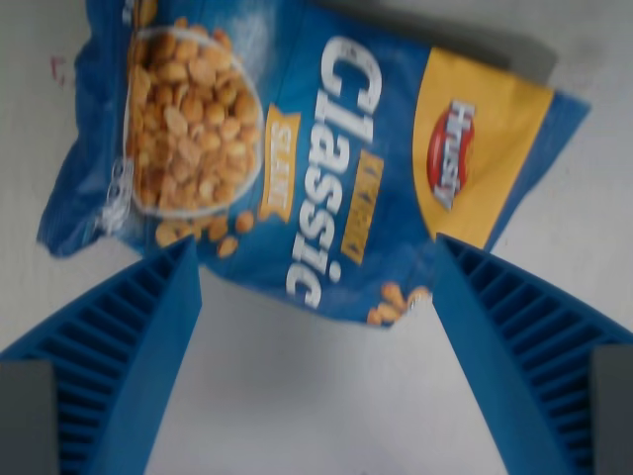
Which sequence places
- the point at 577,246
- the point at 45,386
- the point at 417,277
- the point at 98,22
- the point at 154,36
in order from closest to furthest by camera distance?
1. the point at 45,386
2. the point at 98,22
3. the point at 154,36
4. the point at 417,277
5. the point at 577,246

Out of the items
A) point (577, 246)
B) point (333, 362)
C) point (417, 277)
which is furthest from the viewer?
point (333, 362)

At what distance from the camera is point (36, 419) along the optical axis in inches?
3.42

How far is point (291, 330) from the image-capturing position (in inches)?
13.21

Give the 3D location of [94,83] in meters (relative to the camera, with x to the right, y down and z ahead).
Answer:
(-0.093, -0.066, 0.249)

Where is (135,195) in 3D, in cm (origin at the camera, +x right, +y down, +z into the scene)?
(-8.5, -2.3, 27.8)

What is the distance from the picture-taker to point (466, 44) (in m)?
0.278

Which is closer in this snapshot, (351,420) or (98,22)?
(98,22)

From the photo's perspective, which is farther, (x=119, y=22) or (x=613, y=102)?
(x=613, y=102)

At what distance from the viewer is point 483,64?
282 mm

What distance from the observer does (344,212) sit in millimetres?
290

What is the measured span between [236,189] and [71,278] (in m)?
0.105

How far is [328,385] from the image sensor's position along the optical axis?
1.149 ft

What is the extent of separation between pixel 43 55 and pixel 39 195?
0.069 m

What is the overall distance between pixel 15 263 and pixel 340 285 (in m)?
0.173

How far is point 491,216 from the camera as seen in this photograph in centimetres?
27.3

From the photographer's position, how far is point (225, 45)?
0.878 ft

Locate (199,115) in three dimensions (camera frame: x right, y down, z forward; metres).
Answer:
(-0.056, -0.060, 0.279)

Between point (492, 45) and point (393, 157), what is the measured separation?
6.9cm

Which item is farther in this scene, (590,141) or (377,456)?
(377,456)

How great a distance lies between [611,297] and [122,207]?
10.16 inches

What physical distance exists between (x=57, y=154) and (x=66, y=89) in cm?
3.3

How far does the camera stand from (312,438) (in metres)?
0.365
